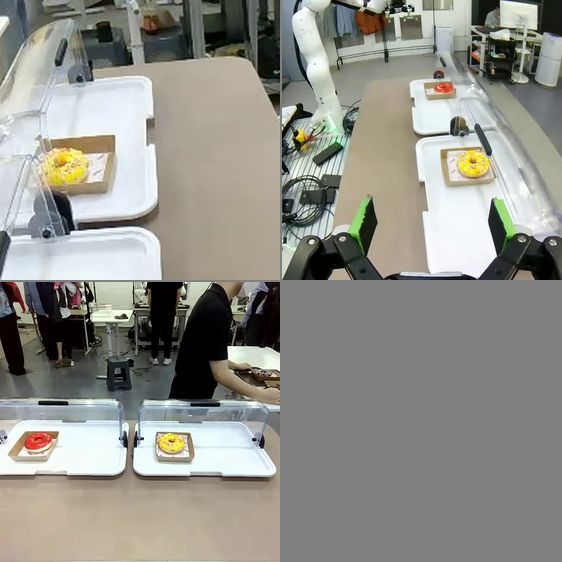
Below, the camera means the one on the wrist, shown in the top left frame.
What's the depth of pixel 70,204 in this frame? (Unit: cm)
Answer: Around 71.2 centimetres
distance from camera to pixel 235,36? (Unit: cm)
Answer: Around 320.2 centimetres
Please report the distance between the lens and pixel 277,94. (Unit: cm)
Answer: Around 278.4 centimetres
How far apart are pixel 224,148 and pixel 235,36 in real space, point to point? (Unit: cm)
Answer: Around 245.8 centimetres
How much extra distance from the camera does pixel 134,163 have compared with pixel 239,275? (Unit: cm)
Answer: Around 21.9 centimetres
